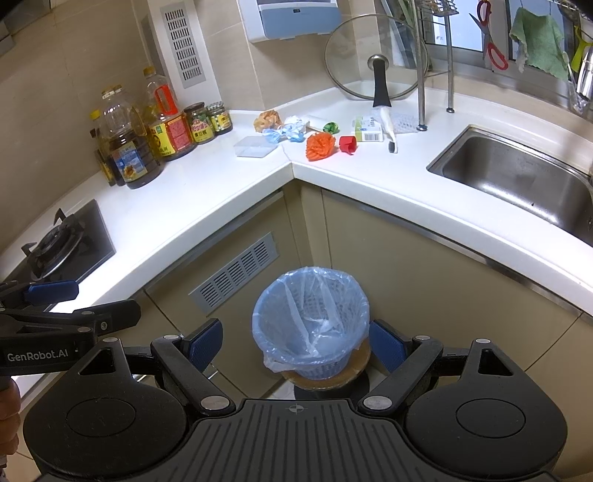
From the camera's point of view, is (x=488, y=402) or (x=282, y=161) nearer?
(x=488, y=402)

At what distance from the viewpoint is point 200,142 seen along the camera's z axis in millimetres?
762

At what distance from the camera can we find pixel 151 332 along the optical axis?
488mm

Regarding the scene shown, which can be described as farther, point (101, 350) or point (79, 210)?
point (79, 210)

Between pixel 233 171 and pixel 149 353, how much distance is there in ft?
1.755

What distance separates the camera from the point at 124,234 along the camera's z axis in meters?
0.485

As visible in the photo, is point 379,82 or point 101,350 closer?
point 101,350

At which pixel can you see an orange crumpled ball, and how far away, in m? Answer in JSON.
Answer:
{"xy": [320, 145], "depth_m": 0.507}

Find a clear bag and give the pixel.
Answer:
(311, 323)

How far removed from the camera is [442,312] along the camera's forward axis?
0.480m

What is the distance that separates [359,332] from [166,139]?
0.699 m

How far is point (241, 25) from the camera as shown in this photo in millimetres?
512

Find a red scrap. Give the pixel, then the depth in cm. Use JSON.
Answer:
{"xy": [347, 144], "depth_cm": 51.1}

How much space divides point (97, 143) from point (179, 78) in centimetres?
31.3

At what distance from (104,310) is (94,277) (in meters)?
0.363

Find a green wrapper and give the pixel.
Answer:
(331, 128)

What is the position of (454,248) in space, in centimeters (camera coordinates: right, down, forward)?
(24.9, -1.4, 38.0)

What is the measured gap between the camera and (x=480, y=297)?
38.5 centimetres

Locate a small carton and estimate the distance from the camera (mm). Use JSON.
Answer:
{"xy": [368, 130], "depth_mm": 551}

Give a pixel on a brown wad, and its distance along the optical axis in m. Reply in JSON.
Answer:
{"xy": [267, 119], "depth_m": 0.617}

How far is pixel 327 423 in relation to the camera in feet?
0.167

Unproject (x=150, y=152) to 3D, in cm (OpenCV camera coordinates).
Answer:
(-38.0, -27.7, 62.5)

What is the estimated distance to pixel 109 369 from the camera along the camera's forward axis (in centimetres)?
7.3
